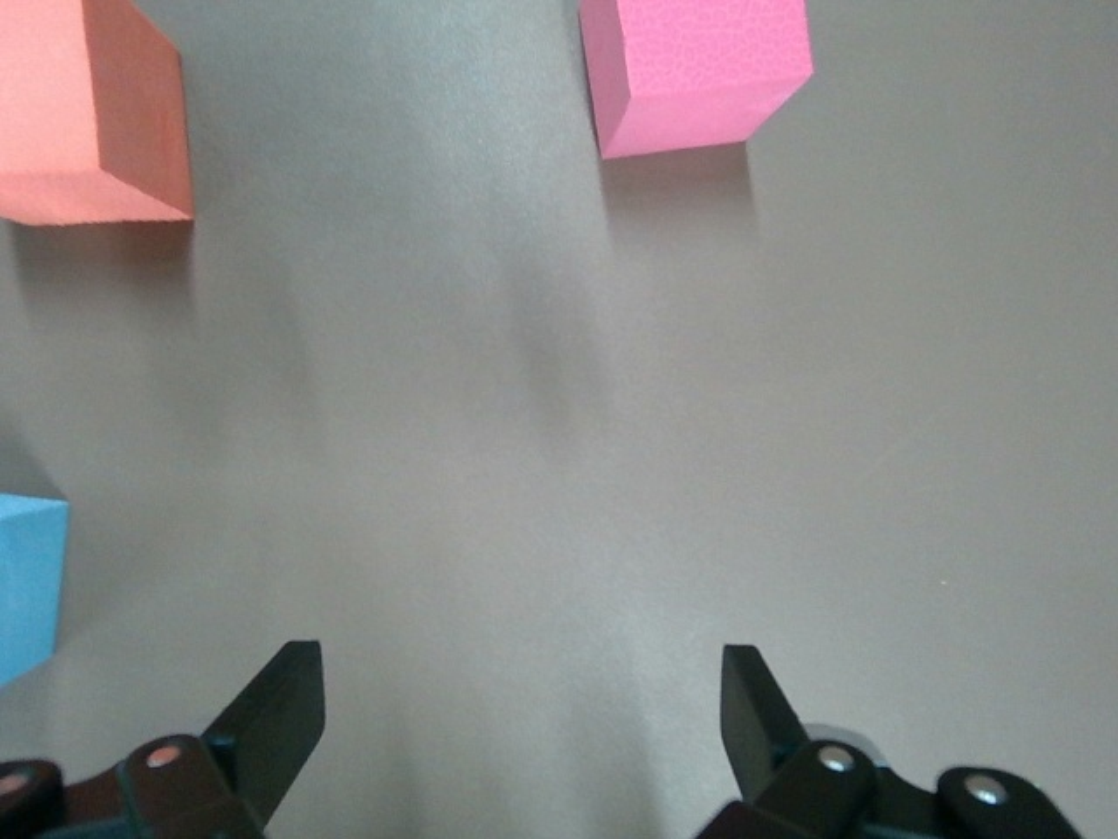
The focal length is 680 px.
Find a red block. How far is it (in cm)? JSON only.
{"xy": [91, 77], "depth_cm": 19.3}
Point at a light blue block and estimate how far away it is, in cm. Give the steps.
Position in the image: (32, 523)
Opposite edges: (34, 499), (34, 666)
Span in pixels = 666 - 499 = 167 px
Real span ≈ 6.3 cm
Depth = focal length × real span / span in pixels = 680 × 6.3 / 167 = 25.7 cm
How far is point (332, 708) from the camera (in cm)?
26.7
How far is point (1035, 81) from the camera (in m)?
0.279
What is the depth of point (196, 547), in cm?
25.9
